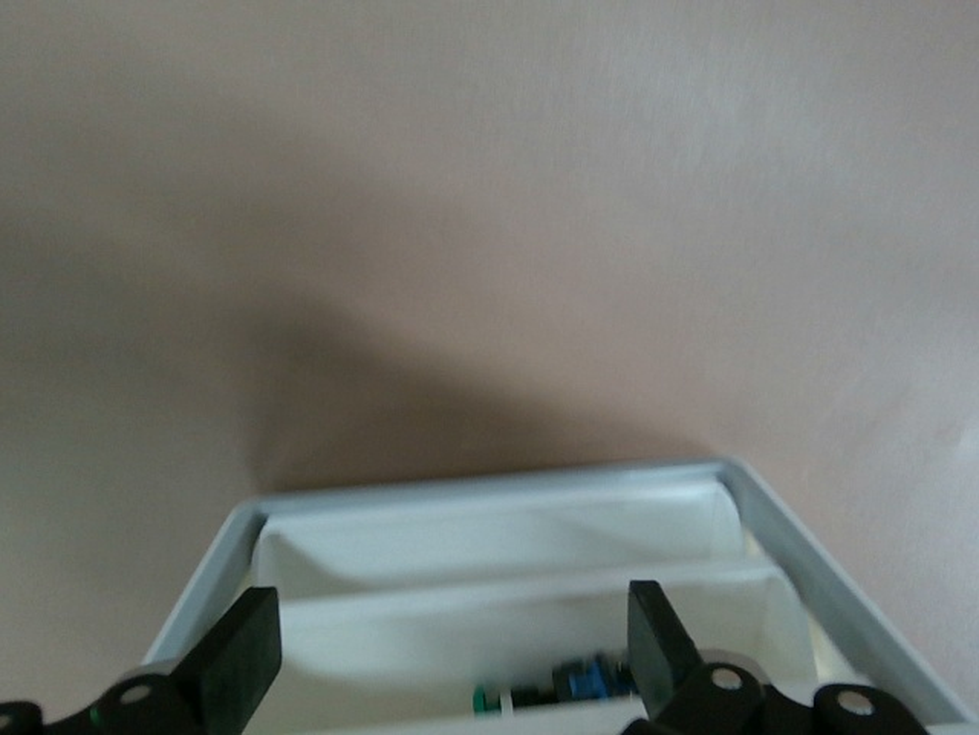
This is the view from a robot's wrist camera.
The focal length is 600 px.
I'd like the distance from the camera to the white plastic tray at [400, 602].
The white plastic tray at [400, 602] sits about 0.258 meters away.
